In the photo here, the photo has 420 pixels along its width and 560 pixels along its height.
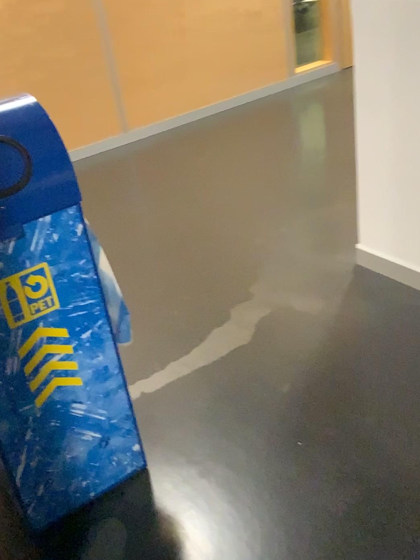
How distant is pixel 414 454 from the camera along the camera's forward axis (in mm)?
1805

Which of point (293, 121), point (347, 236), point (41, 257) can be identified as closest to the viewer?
point (41, 257)

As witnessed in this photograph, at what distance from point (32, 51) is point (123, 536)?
344 centimetres

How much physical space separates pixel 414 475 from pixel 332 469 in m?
0.21

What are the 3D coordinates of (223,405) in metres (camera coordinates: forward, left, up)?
(2.09, -0.04, -0.40)

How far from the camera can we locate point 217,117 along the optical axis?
4952 mm

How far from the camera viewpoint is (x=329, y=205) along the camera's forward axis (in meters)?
3.31

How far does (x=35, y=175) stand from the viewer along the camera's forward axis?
142 centimetres

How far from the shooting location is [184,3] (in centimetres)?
476

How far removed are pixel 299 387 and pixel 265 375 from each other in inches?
5.1

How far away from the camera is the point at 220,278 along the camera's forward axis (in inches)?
110

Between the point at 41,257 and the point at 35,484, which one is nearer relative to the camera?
the point at 41,257

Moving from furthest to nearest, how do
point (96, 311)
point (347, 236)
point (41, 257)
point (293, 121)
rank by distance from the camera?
1. point (293, 121)
2. point (347, 236)
3. point (96, 311)
4. point (41, 257)

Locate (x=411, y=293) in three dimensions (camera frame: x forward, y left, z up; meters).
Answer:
(2.49, -0.77, -0.05)

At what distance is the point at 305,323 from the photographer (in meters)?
2.42

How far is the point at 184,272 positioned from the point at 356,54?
116 centimetres

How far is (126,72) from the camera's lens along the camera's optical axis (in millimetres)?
4643

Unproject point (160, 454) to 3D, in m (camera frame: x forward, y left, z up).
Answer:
(1.93, 0.15, -0.52)

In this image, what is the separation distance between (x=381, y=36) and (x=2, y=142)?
1.40 meters

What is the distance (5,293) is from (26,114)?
0.41 m

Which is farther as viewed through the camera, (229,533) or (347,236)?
(347,236)

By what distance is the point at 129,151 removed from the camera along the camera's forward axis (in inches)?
177
